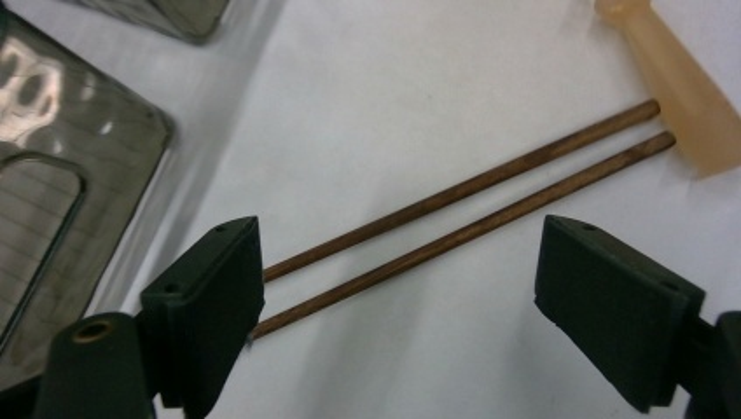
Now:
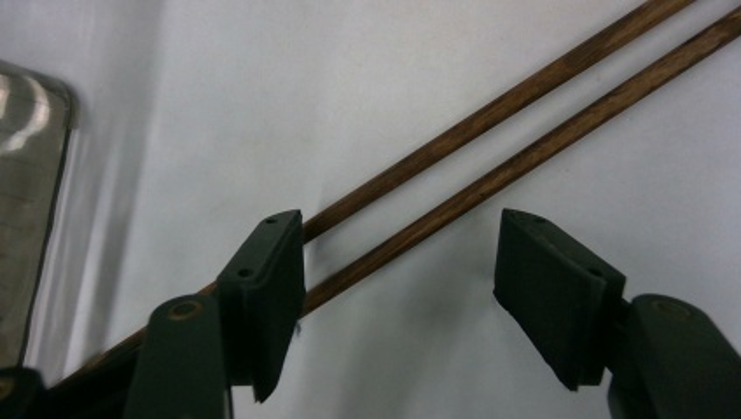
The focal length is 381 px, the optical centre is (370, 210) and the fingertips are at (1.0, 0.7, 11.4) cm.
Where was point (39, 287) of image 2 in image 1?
[110, 261]
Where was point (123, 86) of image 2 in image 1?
[210, 124]
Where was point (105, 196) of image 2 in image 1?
[177, 200]
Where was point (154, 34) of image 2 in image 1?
[242, 92]
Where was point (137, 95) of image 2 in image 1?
[219, 132]
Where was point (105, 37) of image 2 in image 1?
[206, 89]
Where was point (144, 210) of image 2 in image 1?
[204, 214]
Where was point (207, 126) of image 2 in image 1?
[265, 162]
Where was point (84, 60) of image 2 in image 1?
[187, 102]
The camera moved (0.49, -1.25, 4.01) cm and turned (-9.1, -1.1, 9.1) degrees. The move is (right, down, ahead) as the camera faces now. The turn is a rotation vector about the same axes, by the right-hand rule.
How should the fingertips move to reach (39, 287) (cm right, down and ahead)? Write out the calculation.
Same point in image 1: (110, 261)
Lens distortion: small
With the camera's turn undone = (110, 261) rotated by (9.1, 1.1, -9.1) degrees = (131, 239)
Disparity in x = 131 − 39 = 92 px
Pixels from centre = 131 − 370 = -239 px
Depth = (focal length × move right − pixels from centre × move ahead) / disparity = (381 × 0.49 − (-239) × 4.01) / 92 = (186.69 − (-958.39)) / 92 = 1145.08 / 92 = 12.4 cm
Right of the camera = (x − centre x) × depth / focal length = (39 − 370) × 12.4 / 381 = -10.8 cm
Down from the camera = (y − centre y) × depth / focal length = (287 − 210) × 12.4 / 381 = 2.5 cm
Offset = (right, down, depth) − fingertips = (-10.8, 2.5, 12.4) − (1.0, 0.7, 11.4) = (-11.8, 1.8, 1.0) cm
Between the fingers? no
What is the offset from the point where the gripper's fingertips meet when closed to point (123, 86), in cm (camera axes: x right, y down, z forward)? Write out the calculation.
Same point in image 1: (210, 124)
Lens distortion: small
With the camera's turn undone = (210, 124) rotated by (9.1, 1.1, -9.1) degrees = (195, 86)
Disparity in x = 195 − 123 = 72 px
Pixels from centre = 195 − 370 = -175 px
Depth = (focal length × move right − pixels from centre × move ahead) / disparity = (381 × 0.49 − (-175) × 4.01) / 72 = (186.69 − (-701.75)) / 72 = 888.44 / 72 = 12.3 cm
Right of the camera = (x − centre x) × depth / focal length = (123 − 370) × 12.3 / 381 = -8.0 cm
Down from the camera = (y − centre y) × depth / focal length = (86 − 210) × 12.3 / 381 = -4.0 cm
Offset = (right, down, depth) − fingertips = (-8.0, -4.0, 12.3) − (1.0, 0.7, 11.4) = (-9.0, -4.7, 0.9) cm
Between the fingers? no
